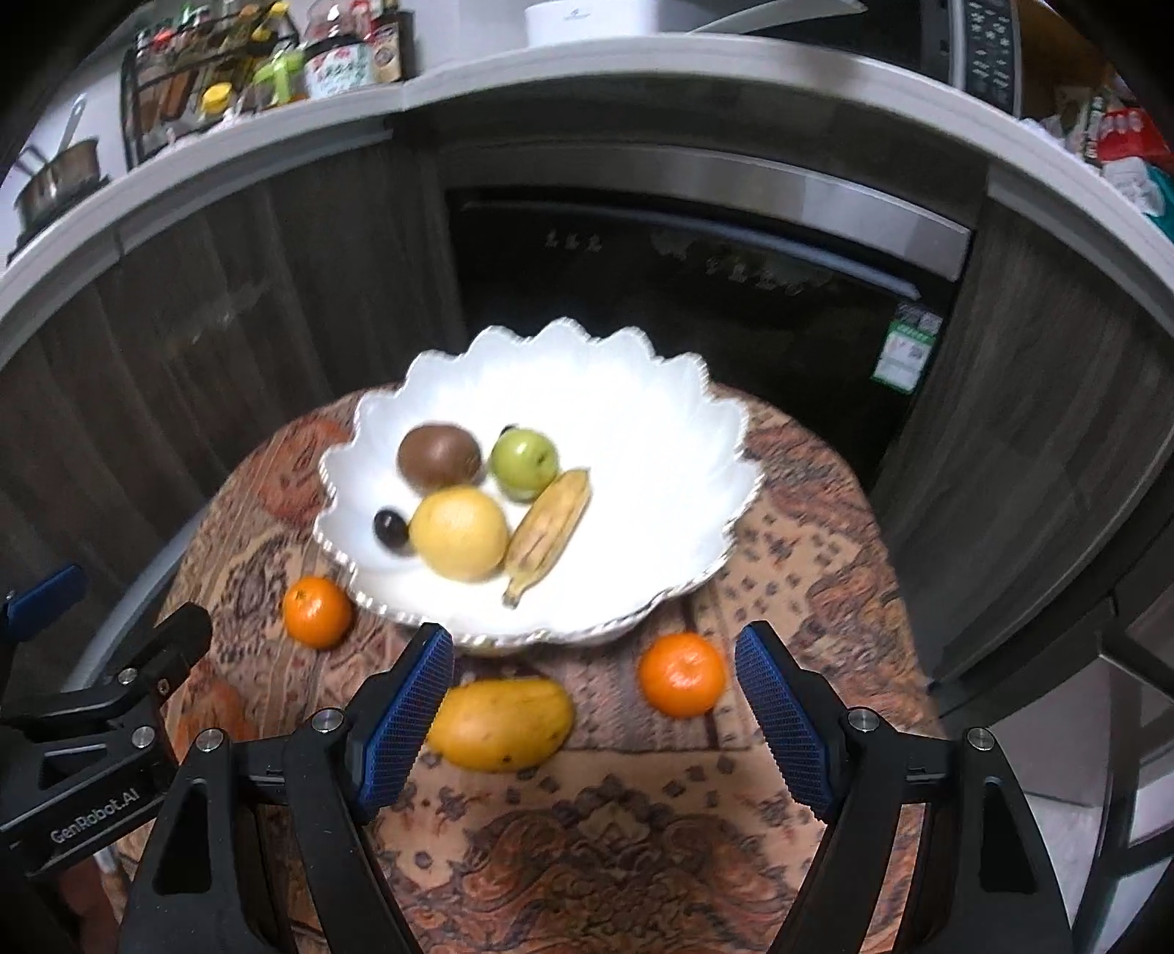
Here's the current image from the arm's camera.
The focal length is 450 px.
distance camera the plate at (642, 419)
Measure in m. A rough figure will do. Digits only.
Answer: 0.35
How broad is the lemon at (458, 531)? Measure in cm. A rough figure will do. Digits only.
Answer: 6
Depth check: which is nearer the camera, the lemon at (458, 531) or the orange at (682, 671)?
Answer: orange
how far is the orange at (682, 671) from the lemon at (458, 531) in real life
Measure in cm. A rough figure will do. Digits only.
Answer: 14
